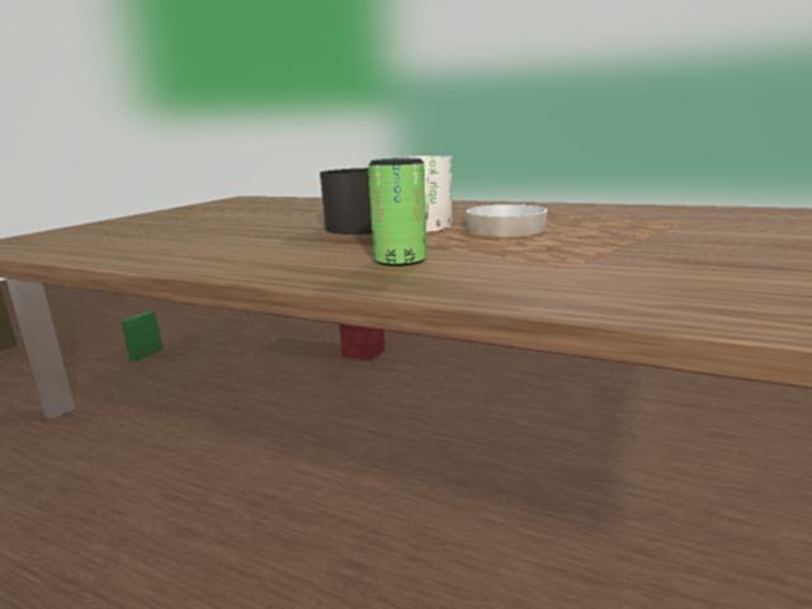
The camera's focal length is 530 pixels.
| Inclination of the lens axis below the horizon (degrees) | 18 |
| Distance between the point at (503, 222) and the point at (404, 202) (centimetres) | 21.9 |
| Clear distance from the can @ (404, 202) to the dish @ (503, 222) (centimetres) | 15.3 |
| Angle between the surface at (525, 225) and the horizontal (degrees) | 87 |
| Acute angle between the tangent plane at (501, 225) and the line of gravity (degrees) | 3 |
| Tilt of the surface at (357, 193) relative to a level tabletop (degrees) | 89 |
